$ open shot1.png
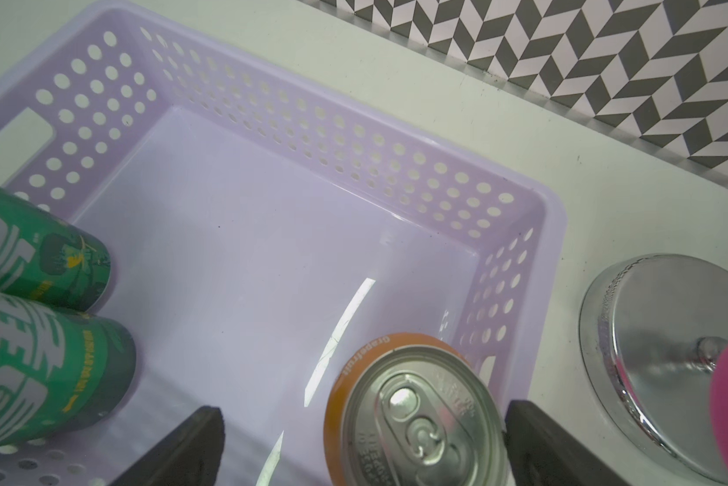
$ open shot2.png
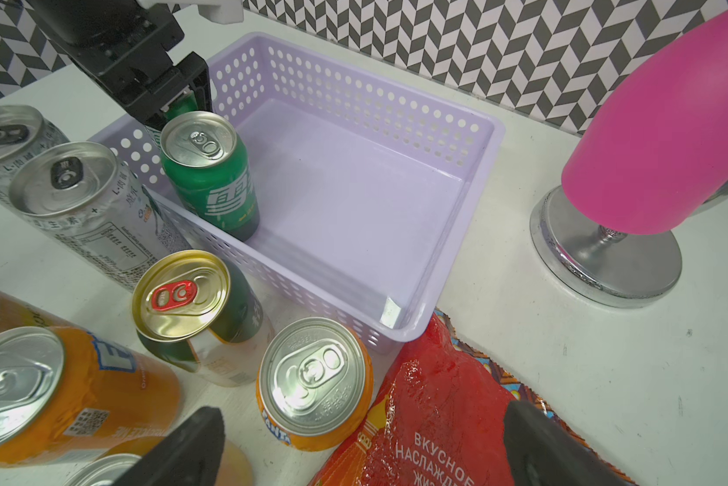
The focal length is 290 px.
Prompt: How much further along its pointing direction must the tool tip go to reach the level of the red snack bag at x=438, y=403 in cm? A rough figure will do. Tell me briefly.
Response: Approximately 8 cm.

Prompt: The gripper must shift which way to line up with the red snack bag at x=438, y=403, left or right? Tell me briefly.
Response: Right!

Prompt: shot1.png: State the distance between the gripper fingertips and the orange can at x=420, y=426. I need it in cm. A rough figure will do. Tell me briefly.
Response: 2 cm in a straight line.

